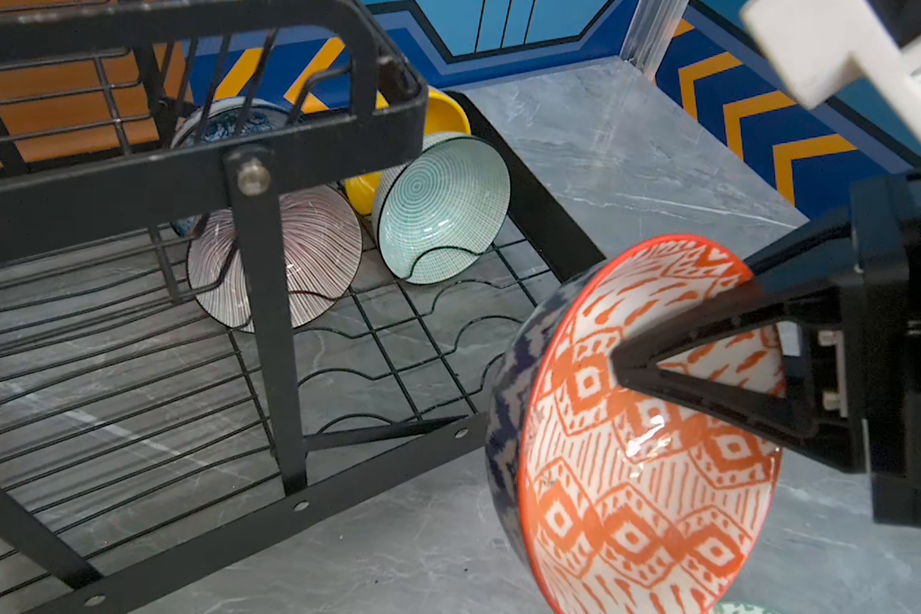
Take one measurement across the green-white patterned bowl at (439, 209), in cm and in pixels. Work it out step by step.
Actual span ~ 11.1 cm
Opposite edges: (382, 255), (501, 157)
Apparent span = sqrt((501 - 382)**2 + (255 - 157)**2) = 154 px
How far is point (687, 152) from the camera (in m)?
0.618
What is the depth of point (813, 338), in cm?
16.3
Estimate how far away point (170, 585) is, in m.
0.279
